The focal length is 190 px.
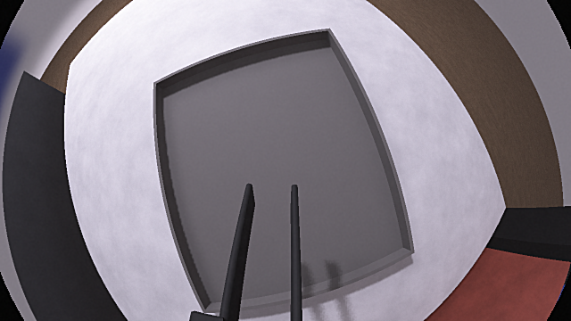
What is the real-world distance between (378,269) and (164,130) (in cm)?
31.1

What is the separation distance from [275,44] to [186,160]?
7.42 inches

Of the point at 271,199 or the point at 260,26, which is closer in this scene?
the point at 271,199

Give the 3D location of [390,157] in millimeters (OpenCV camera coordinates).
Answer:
(115, -3, 187)

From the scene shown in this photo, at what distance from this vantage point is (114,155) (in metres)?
0.216

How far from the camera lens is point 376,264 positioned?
7.03 inches

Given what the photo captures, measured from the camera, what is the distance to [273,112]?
216 mm

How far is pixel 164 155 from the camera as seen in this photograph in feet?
0.671

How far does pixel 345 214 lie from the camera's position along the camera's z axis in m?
0.196

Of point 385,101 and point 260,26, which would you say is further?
point 260,26

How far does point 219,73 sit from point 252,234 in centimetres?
20.7

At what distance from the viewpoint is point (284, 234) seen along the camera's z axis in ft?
0.638

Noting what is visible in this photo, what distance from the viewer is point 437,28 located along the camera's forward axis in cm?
100.5

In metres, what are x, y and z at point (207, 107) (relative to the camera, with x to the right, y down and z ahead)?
(-0.098, -0.067, 0.219)

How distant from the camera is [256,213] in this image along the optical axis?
0.198 metres

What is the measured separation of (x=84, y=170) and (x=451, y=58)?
2.021 m
